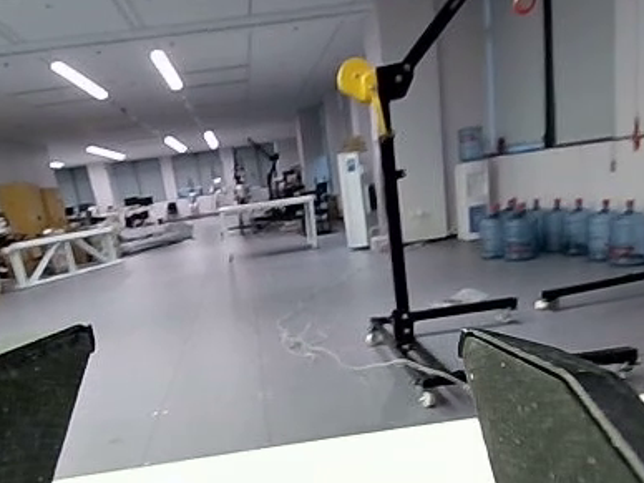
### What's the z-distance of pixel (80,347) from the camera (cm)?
Approximately 8.7 centimetres.

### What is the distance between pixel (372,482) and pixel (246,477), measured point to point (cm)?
Just about 10.0 centimetres.

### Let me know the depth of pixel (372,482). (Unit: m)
0.359 metres.

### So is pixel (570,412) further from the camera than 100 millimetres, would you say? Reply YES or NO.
NO

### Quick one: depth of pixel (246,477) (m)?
Around 0.380 metres.

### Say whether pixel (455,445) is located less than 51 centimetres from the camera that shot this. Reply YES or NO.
YES

